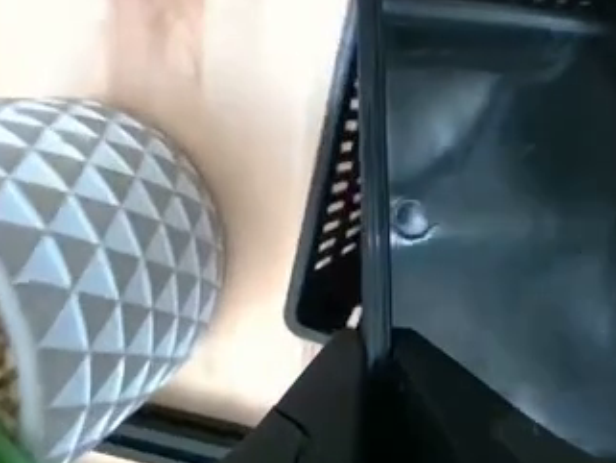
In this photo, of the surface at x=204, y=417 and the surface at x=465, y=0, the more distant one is the surface at x=204, y=417.
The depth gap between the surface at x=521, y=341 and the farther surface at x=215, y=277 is 8.0 cm.
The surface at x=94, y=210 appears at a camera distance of 18.5 cm.
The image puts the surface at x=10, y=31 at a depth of 27.4 cm.
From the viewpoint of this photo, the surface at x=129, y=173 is 20.9 cm away.
